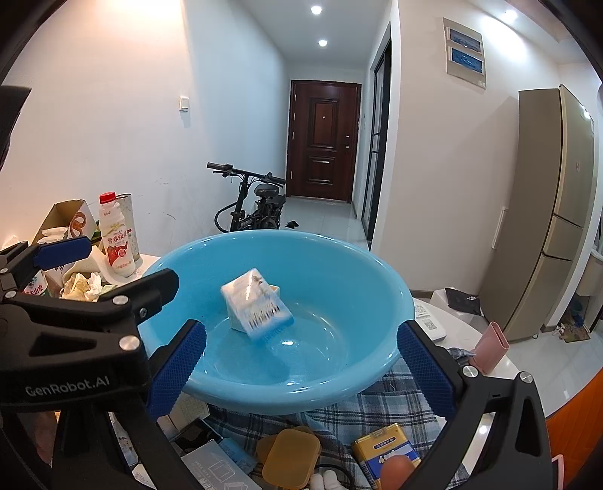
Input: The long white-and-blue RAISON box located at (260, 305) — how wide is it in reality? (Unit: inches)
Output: 2.2 in
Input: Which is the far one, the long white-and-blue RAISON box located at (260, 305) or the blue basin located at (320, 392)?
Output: the long white-and-blue RAISON box
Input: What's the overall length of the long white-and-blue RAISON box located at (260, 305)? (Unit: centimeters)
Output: 8.3 cm
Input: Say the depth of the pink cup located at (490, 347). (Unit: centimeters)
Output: 23.6 cm
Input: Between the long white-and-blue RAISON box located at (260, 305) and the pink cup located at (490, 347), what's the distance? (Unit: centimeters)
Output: 33.9 cm
